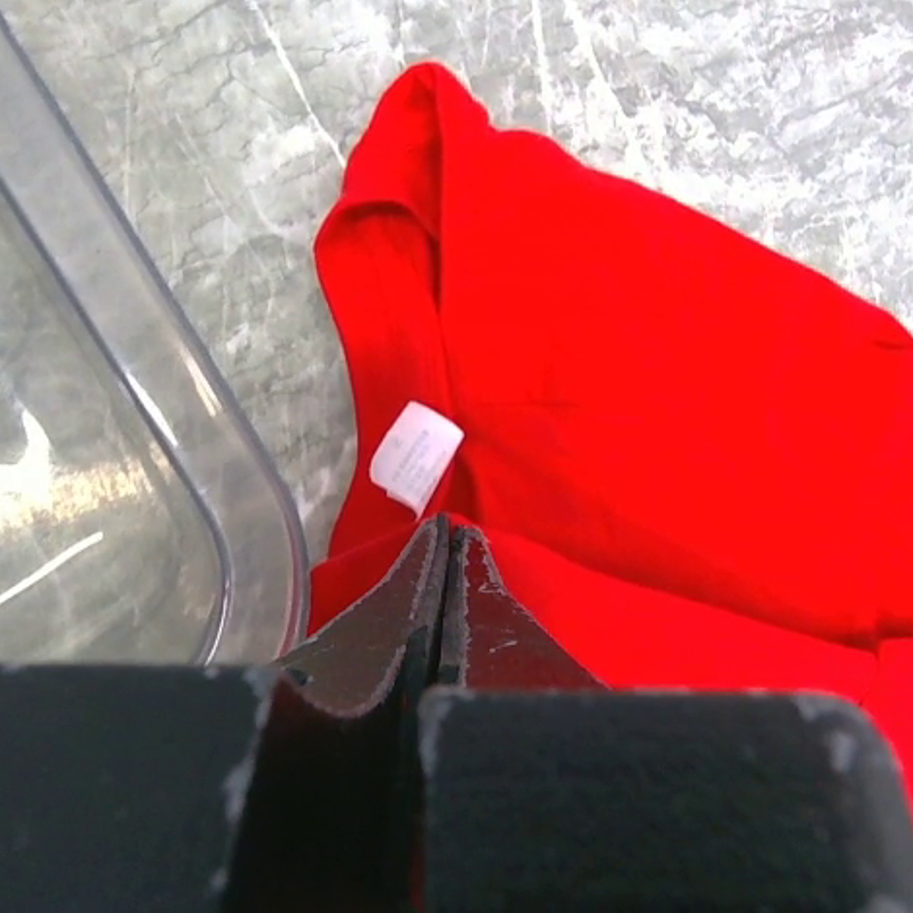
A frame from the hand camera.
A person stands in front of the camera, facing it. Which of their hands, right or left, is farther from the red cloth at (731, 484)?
right
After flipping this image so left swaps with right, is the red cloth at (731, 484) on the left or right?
left
